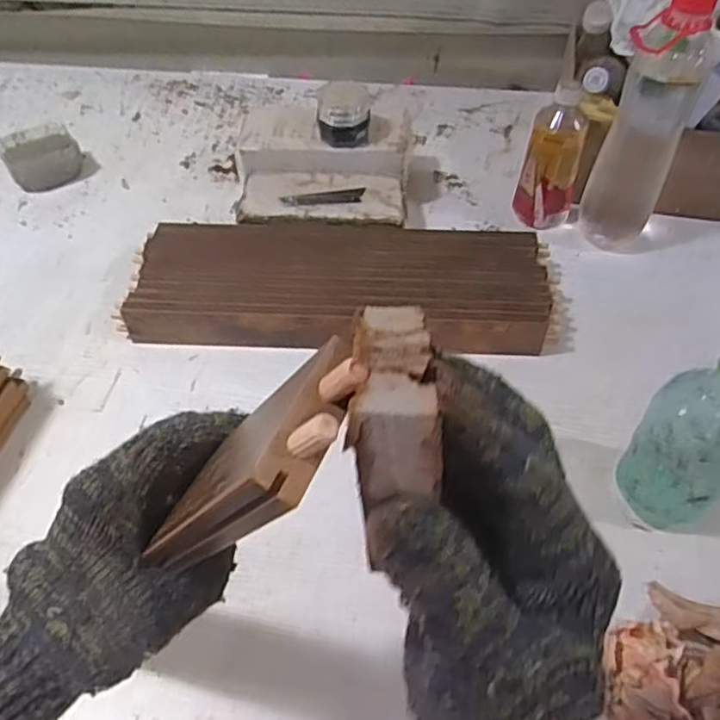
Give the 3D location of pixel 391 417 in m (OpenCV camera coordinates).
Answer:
(0.008, 0.015, 0.167)

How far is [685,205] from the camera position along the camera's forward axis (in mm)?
882

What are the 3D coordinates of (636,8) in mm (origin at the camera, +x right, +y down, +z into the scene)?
(348, -444, 819)

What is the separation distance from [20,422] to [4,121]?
63.8 centimetres

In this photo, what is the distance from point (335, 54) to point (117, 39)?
16.36 inches

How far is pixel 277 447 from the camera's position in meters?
0.17

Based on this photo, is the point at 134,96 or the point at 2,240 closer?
the point at 2,240

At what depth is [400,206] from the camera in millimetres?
813

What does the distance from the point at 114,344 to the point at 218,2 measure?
0.77 metres

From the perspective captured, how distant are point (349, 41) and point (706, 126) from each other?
0.62m

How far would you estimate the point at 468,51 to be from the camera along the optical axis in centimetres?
111.1

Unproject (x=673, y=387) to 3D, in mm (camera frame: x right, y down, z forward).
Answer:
(261, 23, 539)

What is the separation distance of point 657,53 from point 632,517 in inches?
18.29

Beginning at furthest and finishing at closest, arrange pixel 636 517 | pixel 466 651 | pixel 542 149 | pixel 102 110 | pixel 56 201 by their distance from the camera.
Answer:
pixel 102 110, pixel 56 201, pixel 542 149, pixel 636 517, pixel 466 651

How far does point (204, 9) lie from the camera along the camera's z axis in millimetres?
1187

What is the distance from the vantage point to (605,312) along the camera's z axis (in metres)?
0.77

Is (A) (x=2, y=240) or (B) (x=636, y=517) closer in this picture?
(B) (x=636, y=517)

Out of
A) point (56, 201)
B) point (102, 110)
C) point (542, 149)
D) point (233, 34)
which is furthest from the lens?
point (233, 34)

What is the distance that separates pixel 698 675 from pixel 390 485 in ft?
1.47

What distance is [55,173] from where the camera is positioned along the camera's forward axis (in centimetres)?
92.4

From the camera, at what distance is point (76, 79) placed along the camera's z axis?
1146mm

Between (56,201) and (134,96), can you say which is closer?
(56,201)

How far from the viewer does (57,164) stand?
922 millimetres
